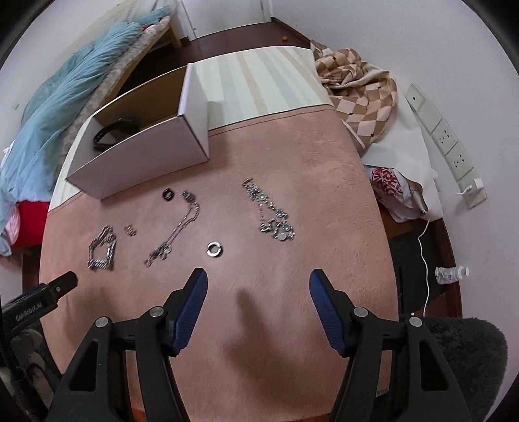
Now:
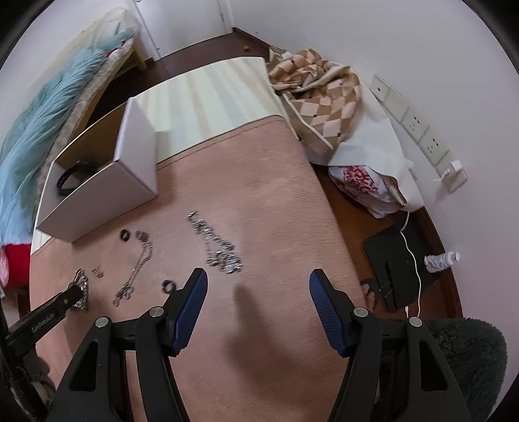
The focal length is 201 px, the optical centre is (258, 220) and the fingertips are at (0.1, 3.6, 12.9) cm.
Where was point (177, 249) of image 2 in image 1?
[228, 212]
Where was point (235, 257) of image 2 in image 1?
[289, 226]
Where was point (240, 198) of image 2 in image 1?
[295, 173]
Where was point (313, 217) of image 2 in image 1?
[362, 200]
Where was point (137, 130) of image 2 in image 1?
[196, 92]
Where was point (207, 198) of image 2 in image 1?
[263, 168]
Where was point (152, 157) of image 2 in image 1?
[205, 123]
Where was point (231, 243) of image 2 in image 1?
[286, 212]
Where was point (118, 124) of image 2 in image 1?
[181, 82]
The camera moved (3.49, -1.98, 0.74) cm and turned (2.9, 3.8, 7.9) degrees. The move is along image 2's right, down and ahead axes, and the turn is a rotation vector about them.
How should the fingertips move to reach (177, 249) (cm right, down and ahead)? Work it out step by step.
Same point in image 1: (228, 212)
Lens distortion: too large to triangulate
Estimated depth ≈ 17.2 cm
Right of the camera ≈ -7.4 cm
Down from the camera ≈ 2.6 cm
From the fingertips = (right, down, depth) - fingertips = (-7.4, 2.6, 17.2) - (0.1, 3.6, 12.9) = (-7.5, -1.0, 4.3) cm
Would closing now pinch that exact spot? no
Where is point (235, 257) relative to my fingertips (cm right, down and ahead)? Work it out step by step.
Same point in image 1: (289, 226)
Lens distortion: small
With the camera's turn undone = (289, 226) rotated by (-2.9, -3.8, -7.9) degrees = (277, 233)
Parallax in x = 277 - 235 = 42 px
Pixels from centre = 277 - 258 = 19 px
Depth = (focal length × move right - pixels from centre × move ahead) / parallax = (201 × 3.49 - 19 × 0.74) / 42 = (701.49 - 14.06) / 42 = 687.43 / 42 = 16.4 cm
Right of the camera = (x - centre x) × depth / focal length = (235 - 258) × 16.4 / 201 = -1.9 cm
Down from the camera = (y - centre y) × depth / focal length = (257 - 220) × 16.4 / 201 = 3.0 cm
From the fingertips = (right, down, depth) - fingertips = (-1.9, 3.0, 16.4) - (0.1, 3.6, 12.9) = (-2.0, -0.6, 3.5) cm
Would closing now pinch that exact spot? no
